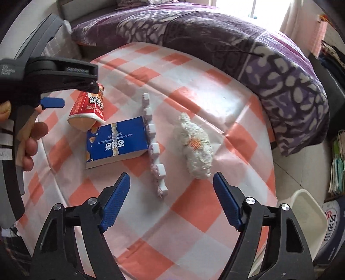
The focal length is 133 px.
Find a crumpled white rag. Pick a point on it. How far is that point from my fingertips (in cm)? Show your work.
Where the fingertips would meet: pixel (173, 177), depth ≈ 12.9 cm
Crumpled white rag: pixel (195, 146), depth ≈ 14.6 cm
Ahead = object depth - fingertip depth = 14.6 - 12.9 = 1.7 cm
Right of the fingertips ≈ 2.4 cm
Down from the fingertips ≈ -3.0 cm
Total distance = sqrt(ahead^2 + right^2 + down^2) = sqrt(1.7^2 + 2.4^2 + (-3.0)^2) = 4.2 cm
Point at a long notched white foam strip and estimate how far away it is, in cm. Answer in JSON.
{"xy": [154, 149], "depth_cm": 15.8}
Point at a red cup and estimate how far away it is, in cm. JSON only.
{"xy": [88, 110], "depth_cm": 17.2}
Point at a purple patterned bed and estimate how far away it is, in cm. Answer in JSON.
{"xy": [216, 36], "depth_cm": 25.1}
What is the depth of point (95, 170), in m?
0.168
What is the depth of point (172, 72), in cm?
25.3
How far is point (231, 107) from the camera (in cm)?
21.4
